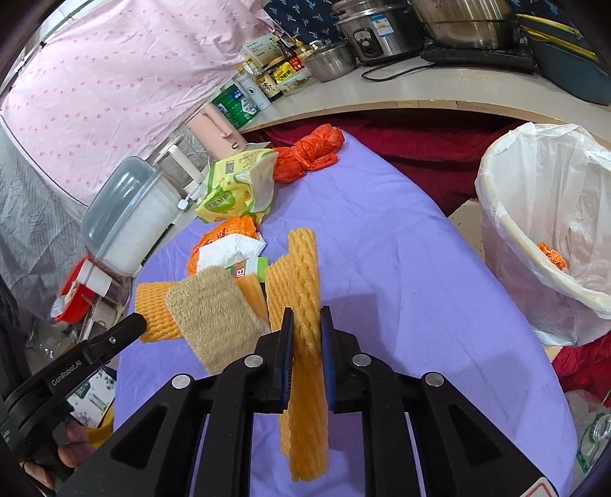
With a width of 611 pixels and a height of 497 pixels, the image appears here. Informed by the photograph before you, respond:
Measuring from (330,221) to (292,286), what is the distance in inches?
7.14

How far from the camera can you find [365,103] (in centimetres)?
38.3

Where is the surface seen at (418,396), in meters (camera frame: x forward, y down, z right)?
(0.061, 0.045, 0.036)

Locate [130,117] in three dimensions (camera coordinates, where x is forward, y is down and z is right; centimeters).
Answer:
(62.3, -56.2, -71.2)

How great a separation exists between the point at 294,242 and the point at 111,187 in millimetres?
866

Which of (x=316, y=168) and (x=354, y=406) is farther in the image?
(x=316, y=168)

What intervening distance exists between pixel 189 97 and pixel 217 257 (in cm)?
90.1

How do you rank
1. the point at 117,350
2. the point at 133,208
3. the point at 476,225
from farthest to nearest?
the point at 133,208
the point at 476,225
the point at 117,350

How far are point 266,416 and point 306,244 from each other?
166 millimetres

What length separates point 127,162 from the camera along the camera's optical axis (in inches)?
24.52

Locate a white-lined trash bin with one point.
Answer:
(545, 236)

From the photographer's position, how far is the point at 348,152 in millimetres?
365

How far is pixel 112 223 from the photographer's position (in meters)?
0.61

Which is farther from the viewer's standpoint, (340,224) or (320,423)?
(340,224)

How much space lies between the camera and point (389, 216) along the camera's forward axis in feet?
0.81

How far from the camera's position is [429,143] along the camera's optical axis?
412mm

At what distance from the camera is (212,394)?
0.06 metres

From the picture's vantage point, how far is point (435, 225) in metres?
0.21
